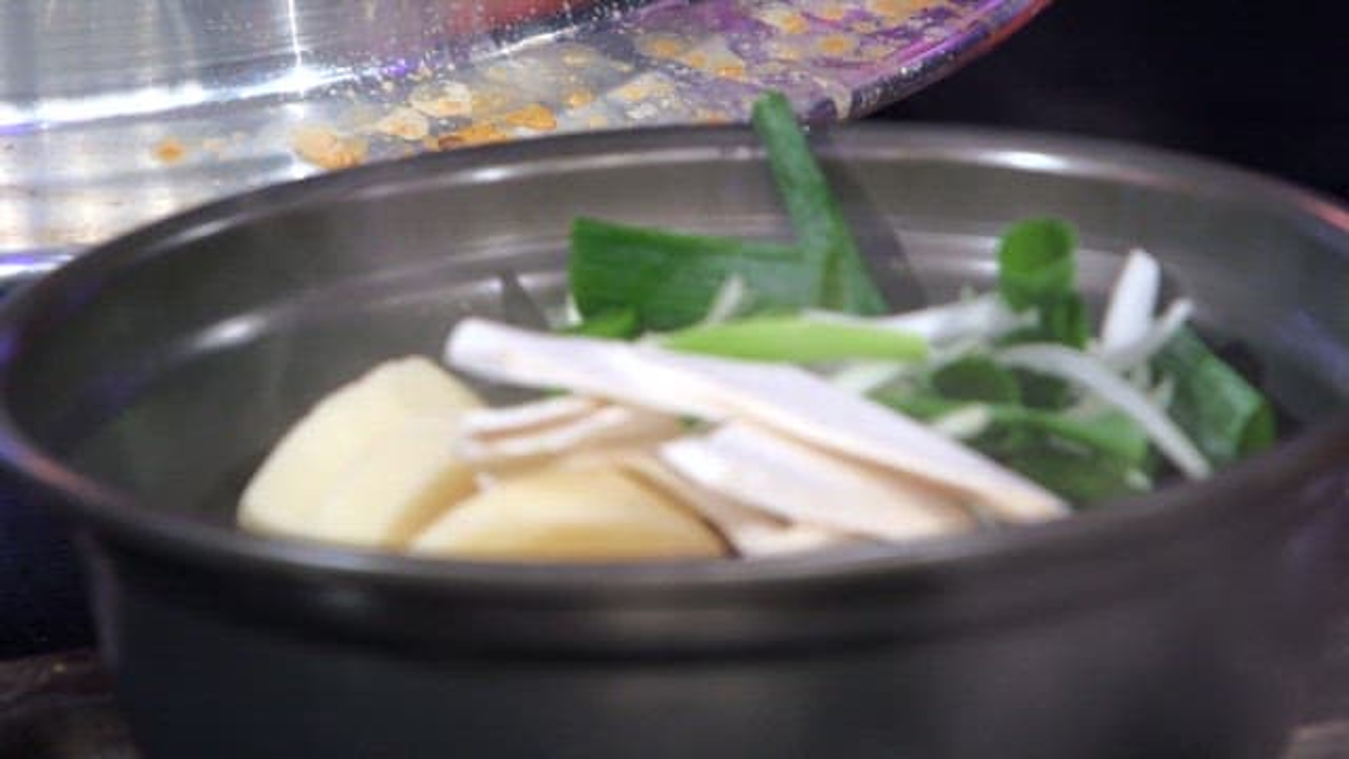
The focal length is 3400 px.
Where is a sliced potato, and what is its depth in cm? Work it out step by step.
Pixel: (568, 523)
Opposite edges: (428, 528), (715, 532)
Span in the image = √((715 - 428)² + (532 - 528)²) = 287 px
True span ≈ 3.9 cm
Distance = focal length × true span / span in the image = 3400 × 3.9 / 287 = 46.2 cm
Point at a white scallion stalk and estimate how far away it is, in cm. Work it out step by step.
Pixel: (1111, 395)
Opposite edges: (1012, 346), (1210, 469)
Span in the image = √((1210 - 1012)² + (469 - 346)²) = 233 px
True span ≈ 3.4 cm
Distance = focal length × true span / span in the image = 3400 × 3.4 / 233 = 49.6 cm
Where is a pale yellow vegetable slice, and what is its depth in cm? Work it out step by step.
Pixel: (749, 403)
Opposite edges: (458, 327), (1065, 504)
Span in the image = √((1065 - 458)² + (504 - 327)²) = 632 px
True span ≈ 8.7 cm
Distance = focal length × true span / span in the image = 3400 × 8.7 / 632 = 46.8 cm
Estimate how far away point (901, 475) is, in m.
0.46
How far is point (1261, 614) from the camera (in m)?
0.45
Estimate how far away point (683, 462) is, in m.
0.46
